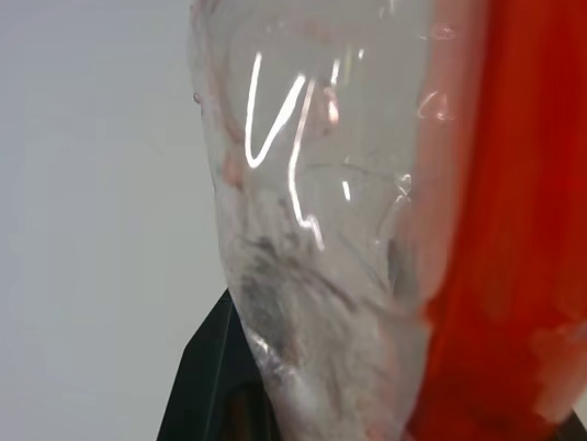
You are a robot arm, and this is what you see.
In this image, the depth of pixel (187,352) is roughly 8 cm.
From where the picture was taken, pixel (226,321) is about 8 cm away.
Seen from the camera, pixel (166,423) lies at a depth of 6 cm.
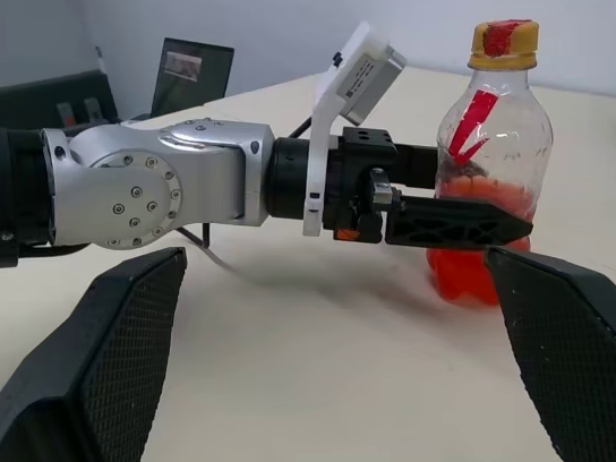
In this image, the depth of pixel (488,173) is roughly 22 cm.
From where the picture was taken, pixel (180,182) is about 22 cm away.
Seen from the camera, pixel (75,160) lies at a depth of 19 cm.
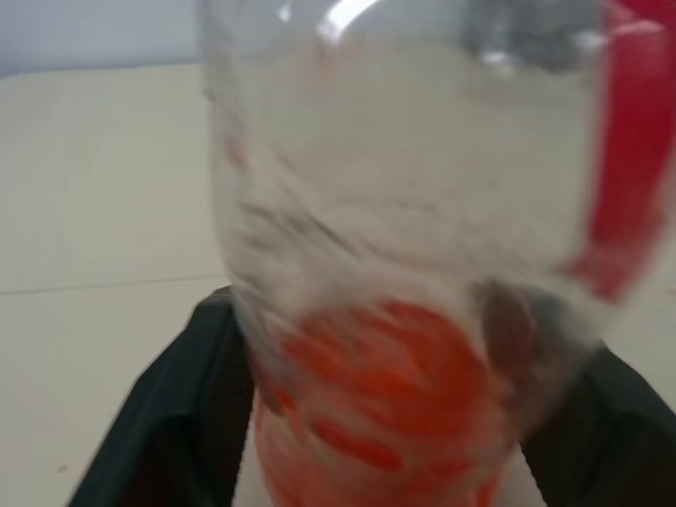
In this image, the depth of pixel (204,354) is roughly 7 cm.
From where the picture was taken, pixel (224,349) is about 7 cm away.
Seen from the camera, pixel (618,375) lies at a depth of 7 cm.
